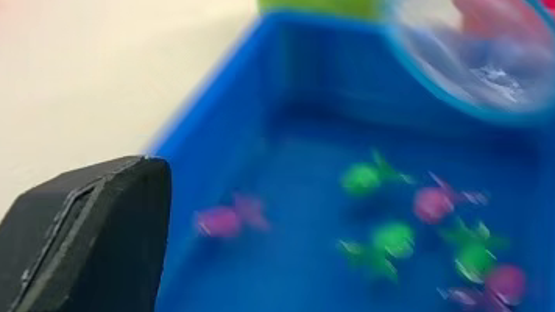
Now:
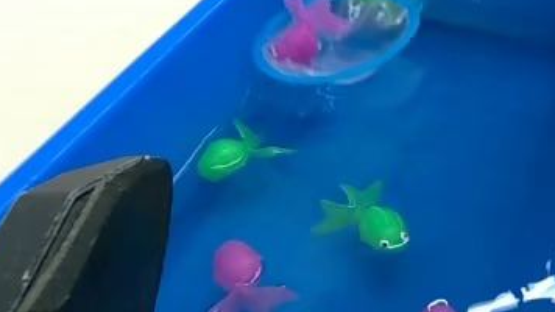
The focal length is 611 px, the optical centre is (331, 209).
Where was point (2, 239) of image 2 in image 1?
on the gripper
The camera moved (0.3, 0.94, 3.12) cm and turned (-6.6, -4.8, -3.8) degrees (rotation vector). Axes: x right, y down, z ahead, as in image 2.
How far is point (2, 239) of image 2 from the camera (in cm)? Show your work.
Match in image 1: it moves with the camera, so can't triangulate
Depth: about 6.4 cm
